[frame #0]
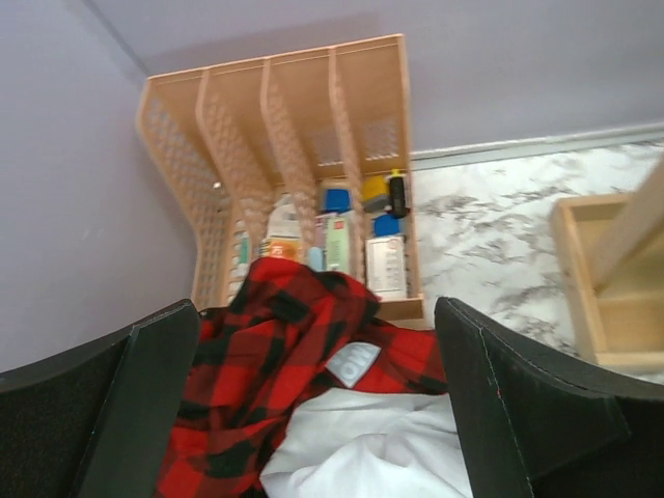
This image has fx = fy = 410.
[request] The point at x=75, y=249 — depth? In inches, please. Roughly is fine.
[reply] About 17 inches.
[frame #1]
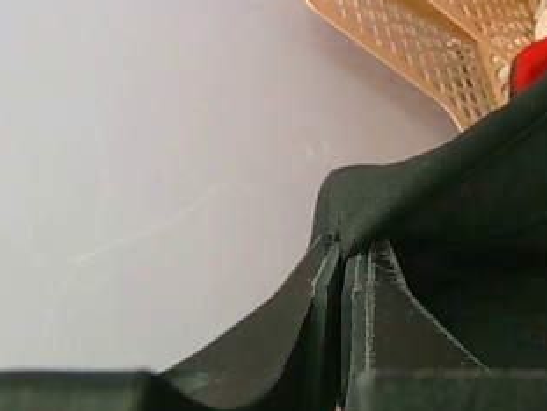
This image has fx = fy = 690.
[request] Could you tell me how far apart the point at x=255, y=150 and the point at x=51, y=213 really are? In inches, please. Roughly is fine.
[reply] About 7 inches.
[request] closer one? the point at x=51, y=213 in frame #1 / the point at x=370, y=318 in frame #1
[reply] The point at x=370, y=318 in frame #1.
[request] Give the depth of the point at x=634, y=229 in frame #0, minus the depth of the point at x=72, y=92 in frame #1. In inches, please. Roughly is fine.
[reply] -3 inches.
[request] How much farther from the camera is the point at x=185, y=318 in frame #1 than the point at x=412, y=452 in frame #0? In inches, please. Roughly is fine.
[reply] 6 inches.
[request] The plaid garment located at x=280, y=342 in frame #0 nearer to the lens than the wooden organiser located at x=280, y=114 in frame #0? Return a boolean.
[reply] True
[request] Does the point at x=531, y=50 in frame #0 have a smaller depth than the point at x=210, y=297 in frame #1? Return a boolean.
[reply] False
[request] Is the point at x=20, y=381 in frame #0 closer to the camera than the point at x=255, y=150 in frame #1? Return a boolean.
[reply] True
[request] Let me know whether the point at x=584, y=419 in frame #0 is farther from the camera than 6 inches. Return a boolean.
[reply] False
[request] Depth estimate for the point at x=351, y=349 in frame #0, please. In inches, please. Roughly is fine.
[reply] About 15 inches.
